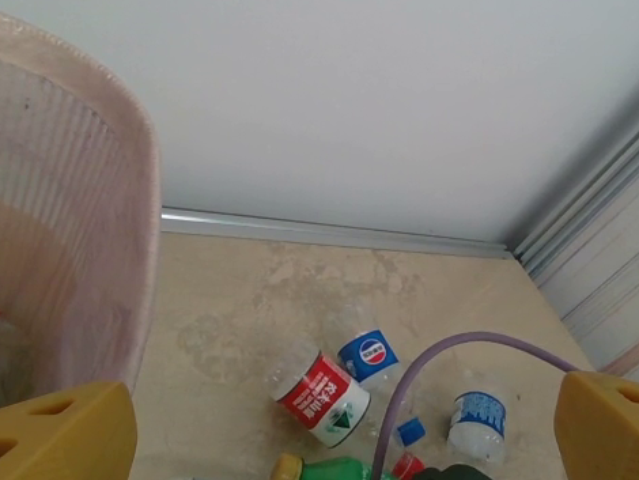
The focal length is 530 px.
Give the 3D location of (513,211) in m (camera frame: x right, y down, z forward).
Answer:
(0.376, -0.056, 1.014)

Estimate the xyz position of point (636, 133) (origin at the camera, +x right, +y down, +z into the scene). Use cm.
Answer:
(53.3, -17.7, 85.6)

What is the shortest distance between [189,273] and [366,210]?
0.361 metres

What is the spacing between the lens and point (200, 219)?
65.8cm

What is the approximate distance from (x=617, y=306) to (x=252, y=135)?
669 mm

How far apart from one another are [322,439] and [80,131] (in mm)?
346

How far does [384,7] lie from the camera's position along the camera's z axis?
1.963 feet

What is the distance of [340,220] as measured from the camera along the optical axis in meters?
0.864

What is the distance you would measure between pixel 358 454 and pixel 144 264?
0.368 metres

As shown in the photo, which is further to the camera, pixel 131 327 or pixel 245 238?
pixel 245 238

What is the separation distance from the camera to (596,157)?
912mm

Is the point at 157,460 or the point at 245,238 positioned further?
the point at 245,238

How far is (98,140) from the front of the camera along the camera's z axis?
26.2 centimetres

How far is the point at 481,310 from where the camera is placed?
80.4cm

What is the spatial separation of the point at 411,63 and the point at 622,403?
65.2 centimetres

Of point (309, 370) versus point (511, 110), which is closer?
point (309, 370)

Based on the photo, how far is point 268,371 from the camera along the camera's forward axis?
1.803 feet

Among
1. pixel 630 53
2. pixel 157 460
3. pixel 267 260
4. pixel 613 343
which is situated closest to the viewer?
pixel 157 460

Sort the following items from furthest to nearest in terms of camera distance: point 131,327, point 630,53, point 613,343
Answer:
point 613,343 → point 630,53 → point 131,327

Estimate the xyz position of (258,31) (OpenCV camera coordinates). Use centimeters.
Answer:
(-6.7, -23.0, 57.5)

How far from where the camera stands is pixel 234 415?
0.500 m

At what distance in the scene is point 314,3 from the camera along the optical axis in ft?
1.867

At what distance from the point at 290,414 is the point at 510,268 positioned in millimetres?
564
